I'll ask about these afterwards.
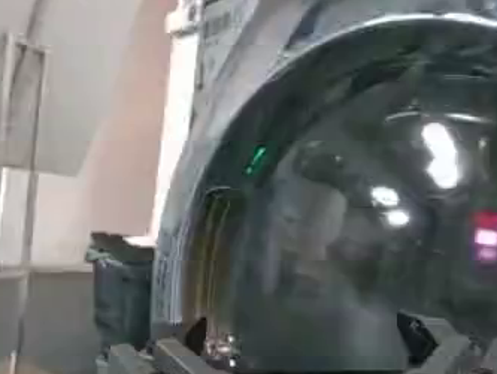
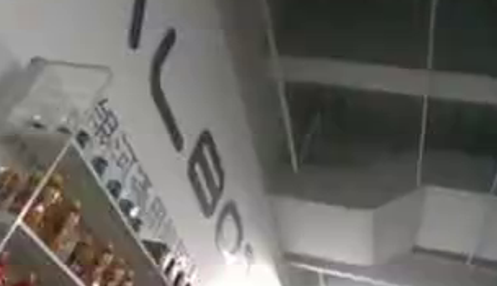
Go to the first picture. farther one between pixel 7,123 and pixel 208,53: pixel 7,123
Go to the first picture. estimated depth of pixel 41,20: 1.63m
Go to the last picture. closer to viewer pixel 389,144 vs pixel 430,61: pixel 430,61
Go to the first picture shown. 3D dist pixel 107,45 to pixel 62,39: 0.17m
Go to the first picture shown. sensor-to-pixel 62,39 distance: 1.69m
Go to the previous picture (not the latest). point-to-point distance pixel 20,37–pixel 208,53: 1.23m
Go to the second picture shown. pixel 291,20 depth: 4.29m
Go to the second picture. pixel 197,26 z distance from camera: 3.33m
